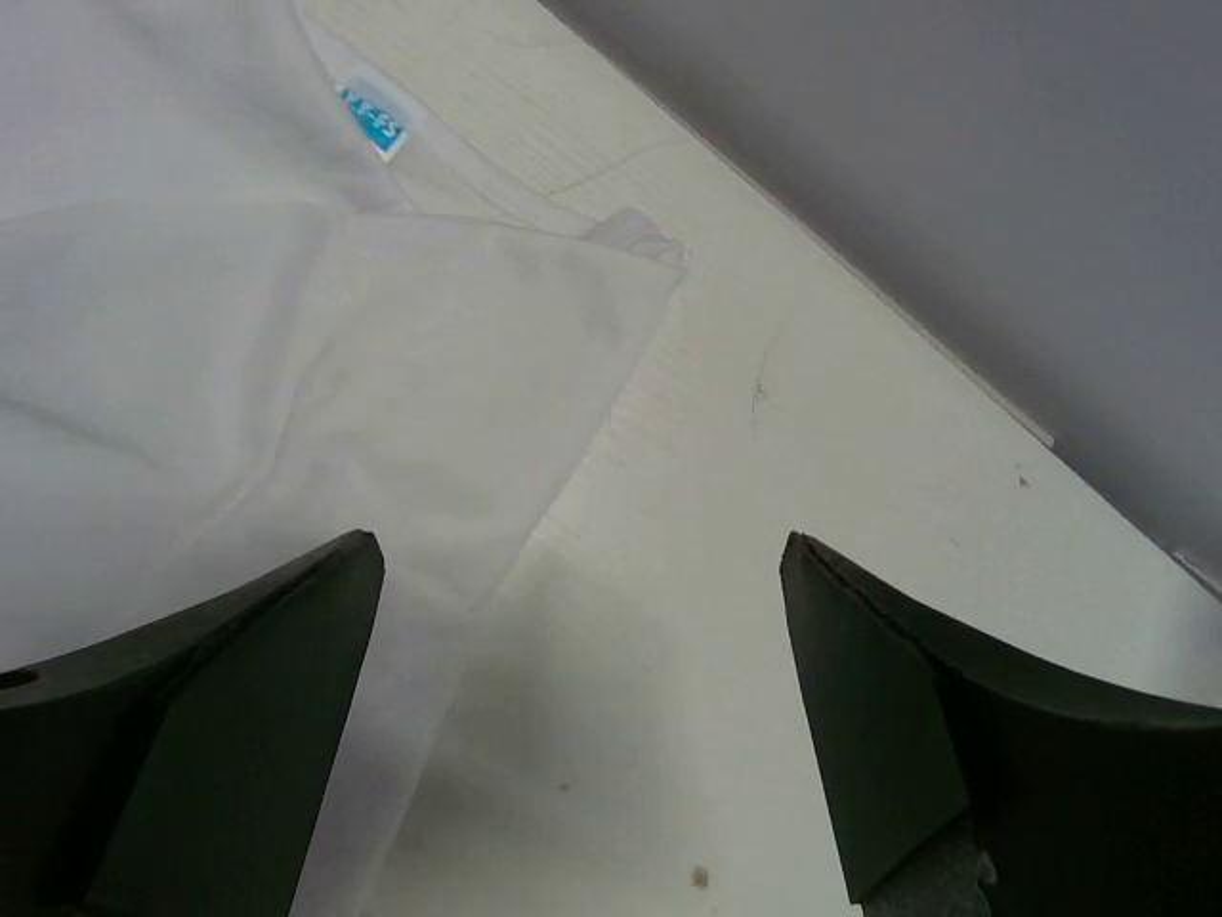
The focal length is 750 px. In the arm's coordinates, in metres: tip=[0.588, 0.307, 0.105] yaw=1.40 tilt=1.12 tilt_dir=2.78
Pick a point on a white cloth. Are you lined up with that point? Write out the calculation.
White cloth: at (260, 362)
Where the gripper would land if it went straight down: (489, 574)
Error right in the image ≈ -0.068 m
Error up in the image ≈ 0.056 m
Image right, in the arm's axes = (cos(yaw), sin(yaw)) = (cos(1.40), sin(1.40)) = (0.170, 0.985)
Image up, in the arm's axes = (-sin(yaw), cos(yaw)) = (-0.985, 0.170)
Move = error right × image right + error up × image up = -0.068 × (0.170, 0.985) + 0.056 × (-0.985, 0.170) = (-0.067, -0.057) m
Target = tip + move = (0.588, 0.307) + (-0.067, -0.057) = (0.521, 0.250) m
Length of the move = √((-0.067)² + (-0.057)²) = 0.088 m
Lined up (within 0.02 m)? 0.088 ≥ 0.02, so no
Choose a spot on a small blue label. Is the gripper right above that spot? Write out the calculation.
Small blue label: at (379, 125)
Where the gripper would land if it went straight down: (489, 574)
Error right in the image ≈ -0.042 m
Error up in the image ≈ 0.136 m
Image right, in the arm's axes = (cos(yaw), sin(yaw)) = (cos(1.40), sin(1.40)) = (0.170, 0.985)
Image up, in the arm's axes = (-sin(yaw), cos(yaw)) = (-0.985, 0.170)
Move = error right × image right + error up × image up = -0.042 × (0.170, 0.985) + 0.136 × (-0.985, 0.170) = (-0.141, -0.018) m
Target = tip + move = (0.588, 0.307) + (-0.141, -0.018) = (0.447, 0.289) m
Length of the move = √((-0.141)² + (-0.018)²) = 0.142 m
Lined up (within 0.02 m)? 0.142 ≥ 0.02, so no
